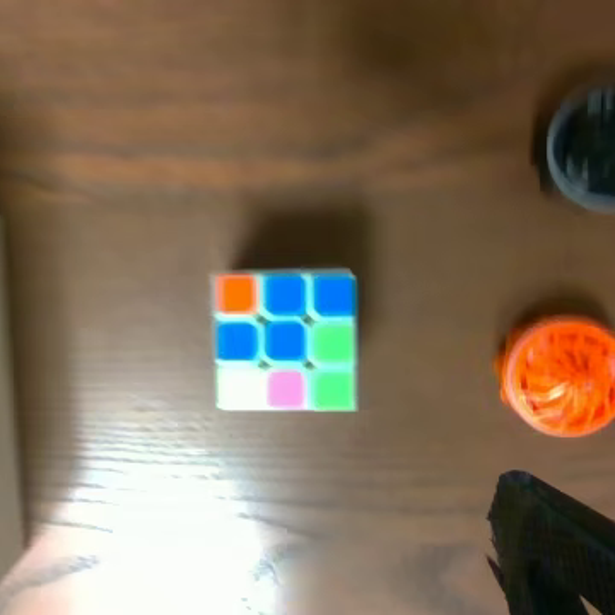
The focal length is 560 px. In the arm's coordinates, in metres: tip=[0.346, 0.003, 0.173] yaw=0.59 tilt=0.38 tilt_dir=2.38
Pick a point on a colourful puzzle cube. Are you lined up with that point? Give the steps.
Colourful puzzle cube: at (286, 339)
Going straight down, the gripper lands at: (257, 373)
Gap right in the image: about 0.011 m
Gap up in the image: about 0.014 m
Image right, in the arm's axes = (cos(yaw), sin(yaw)) = (cos(0.59), sin(0.59)) = (0.831, 0.556)
Image up, in the arm's axes = (-sin(yaw), cos(yaw)) = (-0.556, 0.831)
Move = gap right * image right + gap up * image up = 0.011 * (0.831, 0.556) + 0.014 * (-0.556, 0.831) = (0.001, 0.018) m
New position = tip + move = (0.346, 0.003) + (0.001, 0.018) = (0.347, 0.021) m
Distance to move = sqrt(0.001^2 + 0.018^2) = 0.018 m
Lined up (within 0.02 m)? 0.018 < 0.02, so yes
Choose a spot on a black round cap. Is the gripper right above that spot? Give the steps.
Black round cap: at (610, 142)
Going straight down, the gripper lands at: (257, 373)
Gap right in the image: about 0.150 m
Gap up in the image: about 0.097 m
Image right, in the arm's axes = (cos(yaw), sin(yaw)) = (cos(0.59), sin(0.59)) = (0.831, 0.556)
Image up, in the arm's axes = (-sin(yaw), cos(yaw)) = (-0.556, 0.831)
Move = gap right * image right + gap up * image up = 0.150 * (0.831, 0.556) + 0.097 * (-0.556, 0.831) = (0.071, 0.164) m
New position = tip + move = (0.346, 0.003) + (0.071, 0.164) = (0.417, 0.167) m
Distance to move = sqrt(0.071^2 + 0.164^2) = 0.179 m
Lined up (within 0.02 m)? 0.179 >= 0.02, so no
